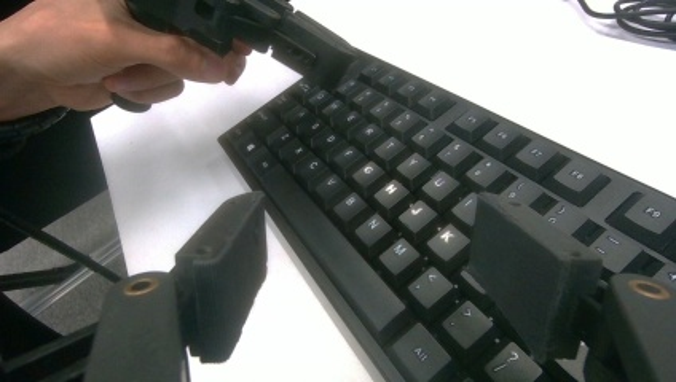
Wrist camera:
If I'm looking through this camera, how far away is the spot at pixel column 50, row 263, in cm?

122.0

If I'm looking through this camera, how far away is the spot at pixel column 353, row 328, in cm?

14.3

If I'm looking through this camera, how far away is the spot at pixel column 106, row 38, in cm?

17.9

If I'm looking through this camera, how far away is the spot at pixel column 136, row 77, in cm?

20.5

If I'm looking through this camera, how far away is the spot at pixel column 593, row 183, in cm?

14.2

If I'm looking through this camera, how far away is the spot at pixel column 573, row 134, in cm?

18.5

